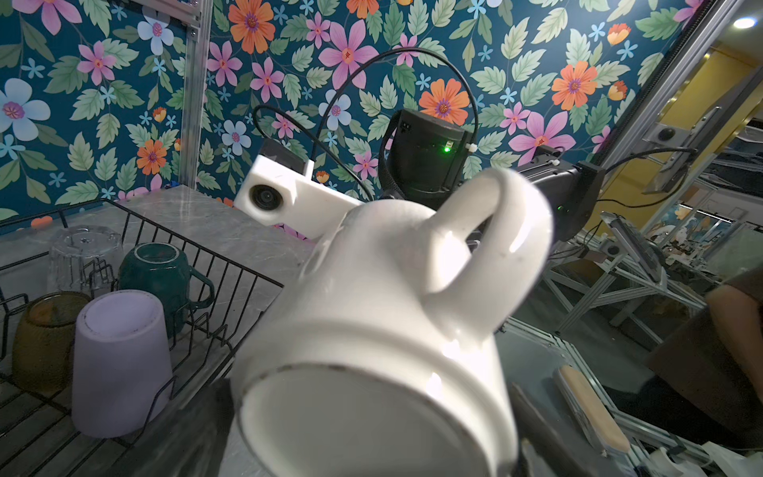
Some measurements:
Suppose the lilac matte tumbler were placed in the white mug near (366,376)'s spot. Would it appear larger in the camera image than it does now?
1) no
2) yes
2

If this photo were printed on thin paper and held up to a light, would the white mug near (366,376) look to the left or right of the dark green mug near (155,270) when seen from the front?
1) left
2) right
2

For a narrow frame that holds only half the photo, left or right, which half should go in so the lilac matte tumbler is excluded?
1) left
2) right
2

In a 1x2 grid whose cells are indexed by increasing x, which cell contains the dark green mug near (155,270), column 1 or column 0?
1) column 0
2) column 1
1

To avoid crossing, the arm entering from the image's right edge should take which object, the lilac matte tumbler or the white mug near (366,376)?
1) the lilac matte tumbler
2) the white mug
2

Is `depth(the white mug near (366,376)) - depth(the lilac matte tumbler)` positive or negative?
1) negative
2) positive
1

